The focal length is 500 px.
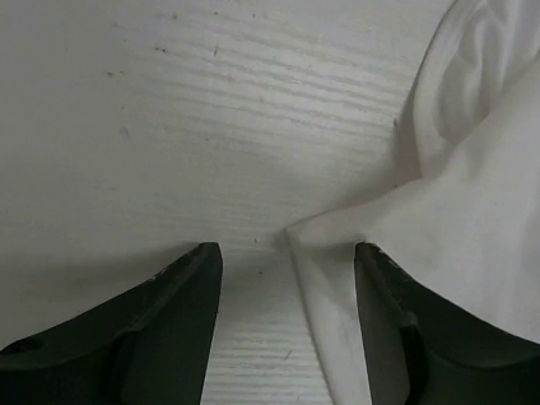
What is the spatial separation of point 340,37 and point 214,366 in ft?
0.37

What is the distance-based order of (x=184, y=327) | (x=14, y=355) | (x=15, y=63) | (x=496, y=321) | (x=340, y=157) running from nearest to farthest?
(x=14, y=355) < (x=184, y=327) < (x=15, y=63) < (x=340, y=157) < (x=496, y=321)

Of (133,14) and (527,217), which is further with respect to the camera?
(527,217)

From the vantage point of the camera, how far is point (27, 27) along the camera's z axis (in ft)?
0.44

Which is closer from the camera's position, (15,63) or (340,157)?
(15,63)

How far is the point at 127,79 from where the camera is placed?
5.61 inches

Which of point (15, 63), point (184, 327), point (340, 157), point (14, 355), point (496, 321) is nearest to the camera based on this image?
point (14, 355)

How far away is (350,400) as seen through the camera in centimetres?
17.8

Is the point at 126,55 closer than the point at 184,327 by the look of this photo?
No

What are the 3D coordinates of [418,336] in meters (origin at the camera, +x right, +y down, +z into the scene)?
(0.023, 0.021, 0.076)

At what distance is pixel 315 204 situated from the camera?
165 mm

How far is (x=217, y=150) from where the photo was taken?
153 millimetres

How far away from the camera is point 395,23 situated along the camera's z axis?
16.7cm

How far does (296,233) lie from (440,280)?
0.06 meters

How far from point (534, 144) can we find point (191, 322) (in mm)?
154

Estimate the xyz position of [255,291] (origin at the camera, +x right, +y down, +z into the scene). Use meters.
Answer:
(-0.004, 0.029, 0.162)

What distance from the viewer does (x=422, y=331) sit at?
7.8cm

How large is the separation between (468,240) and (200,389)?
4.57 inches

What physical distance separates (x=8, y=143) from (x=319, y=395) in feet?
0.41

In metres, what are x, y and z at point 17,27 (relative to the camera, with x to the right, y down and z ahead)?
(-0.066, -0.046, 0.133)

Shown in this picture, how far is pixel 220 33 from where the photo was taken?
14.9 centimetres

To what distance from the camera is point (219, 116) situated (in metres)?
0.15

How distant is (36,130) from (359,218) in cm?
10.3
